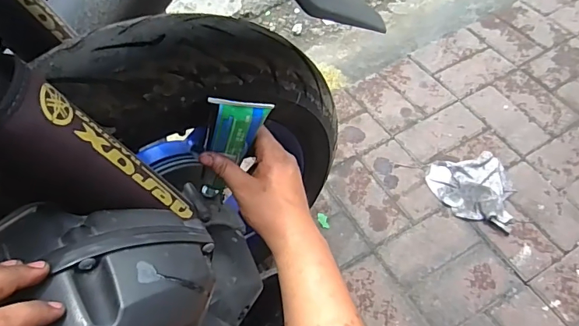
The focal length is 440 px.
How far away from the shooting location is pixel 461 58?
1.178 metres

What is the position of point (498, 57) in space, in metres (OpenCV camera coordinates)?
(0.550, -0.278, 1.172)

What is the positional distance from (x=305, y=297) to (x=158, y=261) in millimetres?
154

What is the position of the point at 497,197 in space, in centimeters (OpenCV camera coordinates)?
(42.7, 7.1, 91.2)

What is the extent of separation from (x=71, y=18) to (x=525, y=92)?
100.8cm

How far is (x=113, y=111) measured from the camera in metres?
0.405

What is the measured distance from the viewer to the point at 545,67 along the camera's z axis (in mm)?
1138

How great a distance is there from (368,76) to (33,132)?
98.0 centimetres

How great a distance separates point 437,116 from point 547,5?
559mm

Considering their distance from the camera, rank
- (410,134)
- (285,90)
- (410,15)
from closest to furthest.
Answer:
1. (285,90)
2. (410,134)
3. (410,15)

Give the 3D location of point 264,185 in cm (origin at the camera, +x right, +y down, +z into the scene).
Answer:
(-2.6, 2.3, 46.0)

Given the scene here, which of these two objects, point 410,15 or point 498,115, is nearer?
point 498,115

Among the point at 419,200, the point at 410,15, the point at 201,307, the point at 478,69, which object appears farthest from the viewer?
the point at 410,15

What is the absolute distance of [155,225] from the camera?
35.5cm

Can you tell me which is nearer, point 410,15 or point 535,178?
point 535,178

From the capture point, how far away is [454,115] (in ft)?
3.493

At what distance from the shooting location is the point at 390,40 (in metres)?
1.250

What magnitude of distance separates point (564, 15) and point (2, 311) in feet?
4.763

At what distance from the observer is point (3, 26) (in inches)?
18.52

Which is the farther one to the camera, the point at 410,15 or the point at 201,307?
the point at 410,15

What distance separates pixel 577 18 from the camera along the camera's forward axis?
1236mm

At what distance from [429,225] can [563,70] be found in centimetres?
58.7

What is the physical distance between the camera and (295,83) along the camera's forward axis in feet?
1.741
